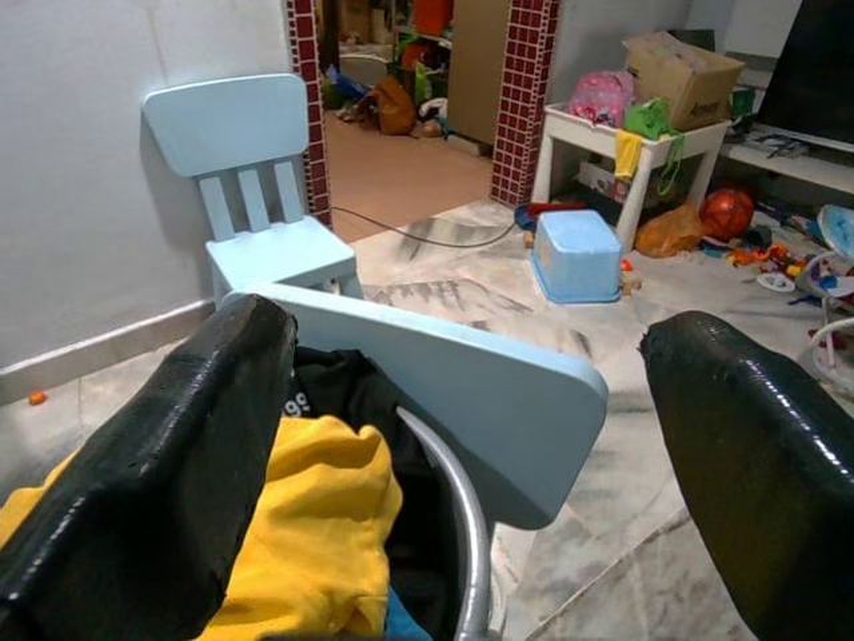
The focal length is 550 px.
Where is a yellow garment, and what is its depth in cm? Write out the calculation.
Pixel: (630, 143)
Opposite edges: (629, 132), (629, 178)
Size in the image = 178 - 132 = 46 px
Actual size ~ 13.7 cm
Depth = focal length * actual size / size in the image = 550 * 13.7 / 46 = 163.8 cm
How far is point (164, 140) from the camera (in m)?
1.180
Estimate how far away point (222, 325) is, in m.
0.082
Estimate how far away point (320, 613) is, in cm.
25.6
